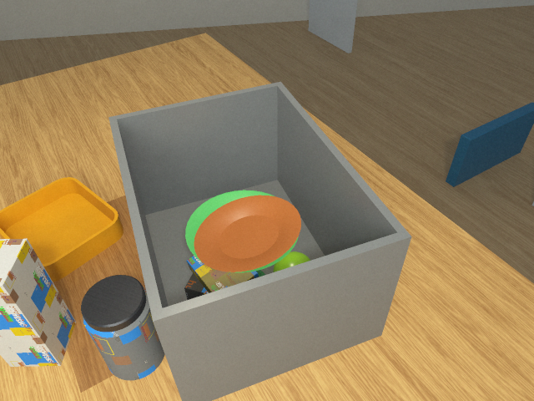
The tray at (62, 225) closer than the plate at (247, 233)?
No.
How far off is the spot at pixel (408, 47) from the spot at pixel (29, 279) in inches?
My estimate is 136 in.
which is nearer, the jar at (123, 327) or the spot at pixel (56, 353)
The jar at (123, 327), by the look of it.
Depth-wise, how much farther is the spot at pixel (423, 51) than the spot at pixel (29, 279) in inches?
111 in more distance.
